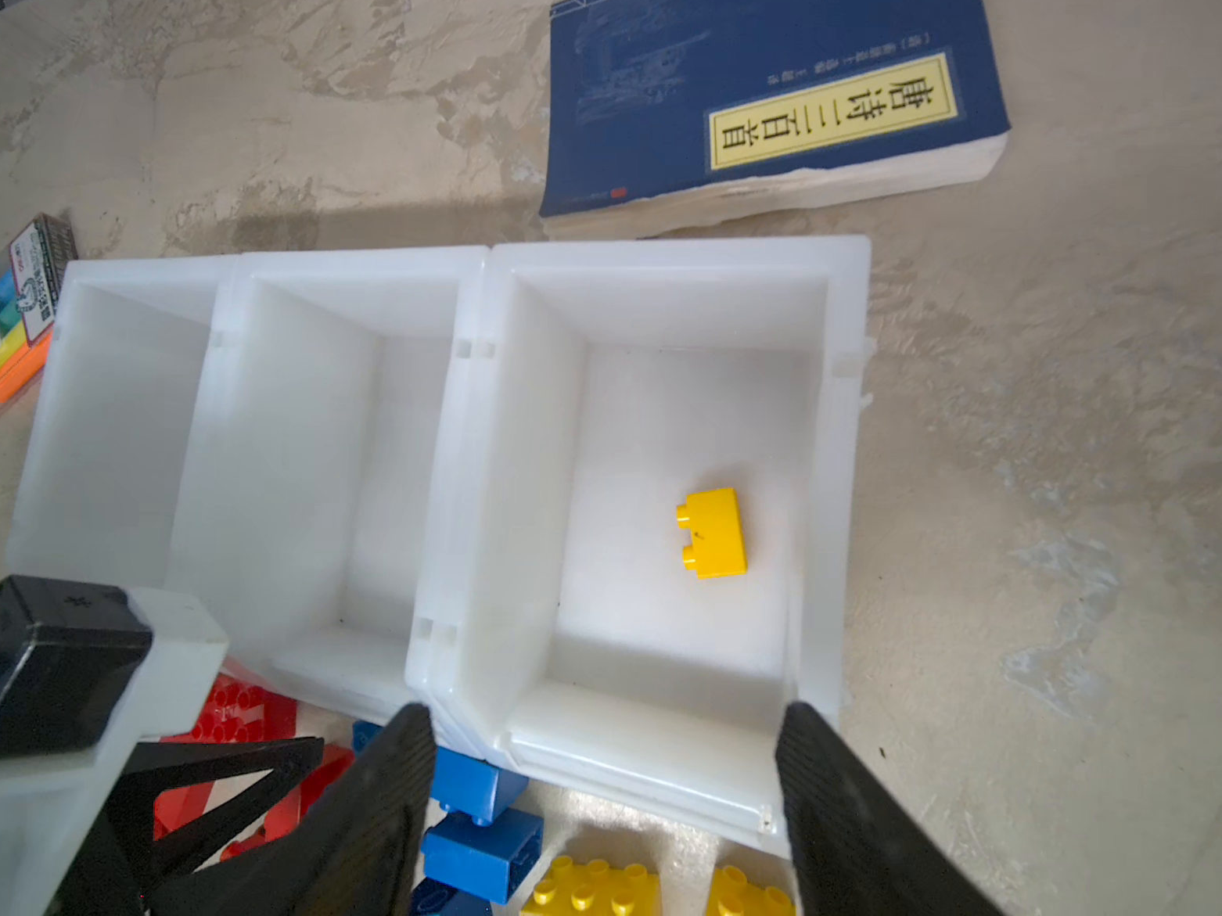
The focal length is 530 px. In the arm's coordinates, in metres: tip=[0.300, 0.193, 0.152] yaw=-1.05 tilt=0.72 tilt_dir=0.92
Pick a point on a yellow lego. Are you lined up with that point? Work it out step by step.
Yellow lego: pixel (711, 510)
Spot straight below the gripper: (708, 629)
Offset right in the picture ≈ 0.006 m
Offset up in the picture ≈ 0.045 m
Picture right, in the arm's axes = (cos(yaw), sin(yaw)) = (cos(-1.05), sin(-1.05)) = (0.498, -0.867)
Picture up, in the arm's axes = (-sin(yaw), cos(yaw)) = (0.867, 0.498)
Move = offset right × picture right + offset up × picture up = 0.006 × (0.498, -0.867) + 0.045 × (0.867, 0.498) = (0.042, 0.017) m
Target = tip + move = (0.300, 0.193) + (0.042, 0.017) = (0.342, 0.210) m
Distance to move = √(0.042² + 0.017²) = 0.045 m
Lined up (within 0.02 m)? 0.045 ≥ 0.02, so no
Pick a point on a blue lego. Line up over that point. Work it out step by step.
Blue lego: pixel (476, 859)
Spot straight below the gripper: (708, 629)
Offset right in the picture ≈ -0.090 m
Offset up in the picture ≈ -0.081 m
Picture right, in the arm's axes = (cos(yaw), sin(yaw)) = (cos(-1.05), sin(-1.05)) = (0.498, -0.867)
Picture up, in the arm's axes = (-sin(yaw), cos(yaw)) = (0.867, 0.498)
Move = offset right × picture right + offset up × picture up = -0.090 × (0.498, -0.867) + (-0.081) × (0.867, 0.498) = (-0.115, 0.038) m
Target = tip + move = (0.300, 0.193) + (-0.115, 0.038) = (0.185, 0.231) m
Distance to move = √((-0.115)² + 0.038²) = 0.121 m
Lined up before moving (within 0.02 m)? 0.121 ≥ 0.02, so no
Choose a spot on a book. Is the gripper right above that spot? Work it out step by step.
Book: pixel (742, 96)
Spot straight below the gripper: (708, 629)
Offset right in the picture ≈ 0.027 m
Offset up in the picture ≈ 0.213 m
Picture right, in the arm's axes = (cos(yaw), sin(yaw)) = (cos(-1.05), sin(-1.05)) = (0.498, -0.867)
Picture up, in the arm's axes = (-sin(yaw), cos(yaw)) = (0.867, 0.498)
Move = offset right × picture right + offset up × picture up = 0.027 × (0.498, -0.867) + 0.213 × (0.867, 0.498) = (0.198, 0.083) m
Target = tip + move = (0.300, 0.193) + (0.198, 0.083) = (0.498, 0.276) m
Distance to move = √(0.198² + 0.083²) = 0.215 m
Lined up (within 0.02 m)? 0.215 ≥ 0.02, so no
